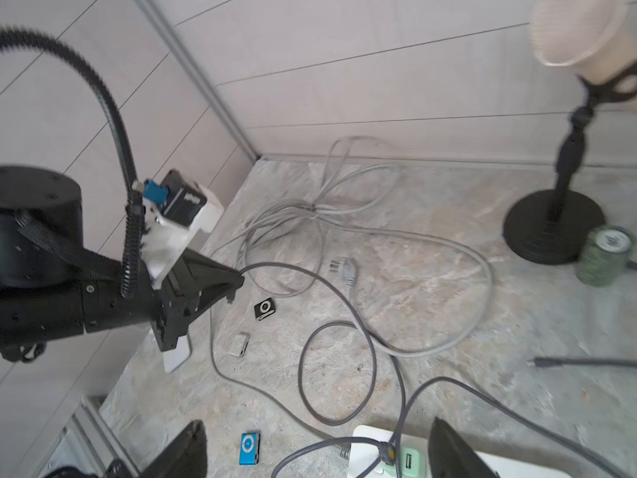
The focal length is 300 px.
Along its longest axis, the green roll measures 7.2 cm.
